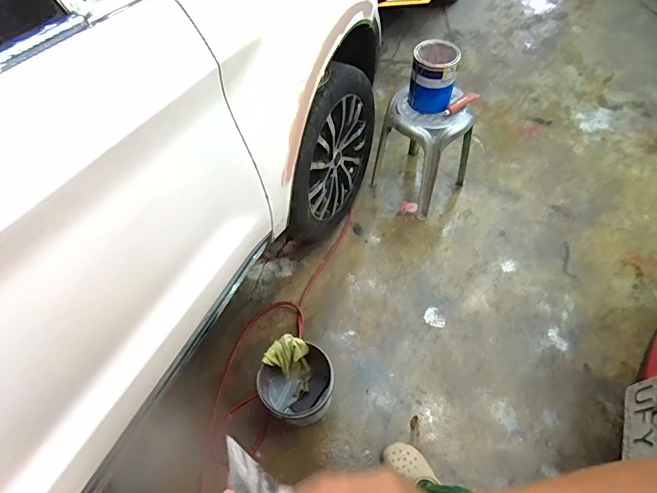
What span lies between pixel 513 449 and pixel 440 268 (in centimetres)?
71.9

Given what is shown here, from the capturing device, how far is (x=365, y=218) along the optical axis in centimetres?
193.9

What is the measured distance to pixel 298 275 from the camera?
5.846 ft

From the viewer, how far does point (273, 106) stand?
1084 millimetres

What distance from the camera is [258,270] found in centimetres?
179.7

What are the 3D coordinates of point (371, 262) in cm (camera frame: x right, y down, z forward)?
(18.9, 7.1, 184.4)

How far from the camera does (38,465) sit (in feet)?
2.760

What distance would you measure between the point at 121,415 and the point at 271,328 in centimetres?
70.7

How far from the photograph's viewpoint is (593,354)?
1586 millimetres

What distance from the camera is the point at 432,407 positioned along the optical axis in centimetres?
146.0

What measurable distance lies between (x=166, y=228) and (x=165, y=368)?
36.7cm

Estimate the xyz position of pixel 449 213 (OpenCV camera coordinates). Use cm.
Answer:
(56.1, -15.3, 194.6)

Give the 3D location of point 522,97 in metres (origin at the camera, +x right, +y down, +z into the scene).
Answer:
(1.146, -0.879, 2.481)

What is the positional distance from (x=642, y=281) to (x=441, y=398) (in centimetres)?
104.6

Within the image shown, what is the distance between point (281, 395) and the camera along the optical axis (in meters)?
1.376

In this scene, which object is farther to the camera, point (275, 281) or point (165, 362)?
point (275, 281)

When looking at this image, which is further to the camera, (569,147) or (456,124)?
(569,147)

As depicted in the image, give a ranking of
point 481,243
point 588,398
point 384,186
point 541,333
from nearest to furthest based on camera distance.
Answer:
point 588,398
point 541,333
point 481,243
point 384,186

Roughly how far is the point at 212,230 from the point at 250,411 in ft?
2.707

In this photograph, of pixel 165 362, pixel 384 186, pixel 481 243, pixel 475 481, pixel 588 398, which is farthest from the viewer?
pixel 384 186

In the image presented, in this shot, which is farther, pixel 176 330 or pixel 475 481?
pixel 475 481

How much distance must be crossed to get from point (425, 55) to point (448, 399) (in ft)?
4.141

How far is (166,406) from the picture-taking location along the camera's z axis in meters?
1.488
